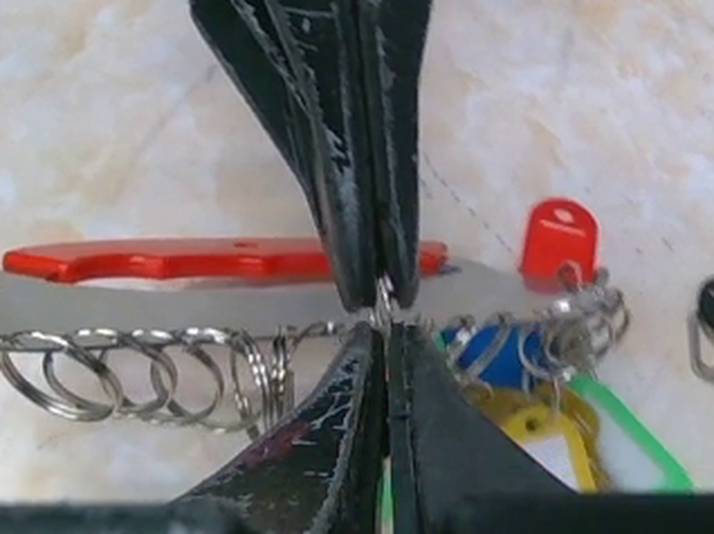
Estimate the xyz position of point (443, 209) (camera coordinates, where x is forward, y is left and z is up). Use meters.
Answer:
(0.271, -0.027, 0.018)

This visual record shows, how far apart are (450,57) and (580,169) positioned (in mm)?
60

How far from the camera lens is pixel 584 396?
24.1 centimetres

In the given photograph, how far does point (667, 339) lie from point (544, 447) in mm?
70

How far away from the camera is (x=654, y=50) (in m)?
0.314

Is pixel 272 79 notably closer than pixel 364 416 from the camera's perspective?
No

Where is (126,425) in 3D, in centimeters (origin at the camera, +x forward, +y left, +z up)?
(23.0, 5.8, -4.0)

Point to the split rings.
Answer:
(129, 375)

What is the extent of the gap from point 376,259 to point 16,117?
6.33 inches

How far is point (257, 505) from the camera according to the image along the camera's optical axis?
3.12 inches

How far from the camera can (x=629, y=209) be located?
0.911 feet

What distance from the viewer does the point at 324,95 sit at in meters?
0.143

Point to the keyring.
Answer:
(562, 243)

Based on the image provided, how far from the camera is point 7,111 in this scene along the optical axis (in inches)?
10.74

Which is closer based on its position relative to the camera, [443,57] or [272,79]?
[272,79]

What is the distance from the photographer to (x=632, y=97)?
0.301m

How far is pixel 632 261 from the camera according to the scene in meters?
0.268

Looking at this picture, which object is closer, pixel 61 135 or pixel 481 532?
pixel 481 532

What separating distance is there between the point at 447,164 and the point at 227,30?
4.39 inches
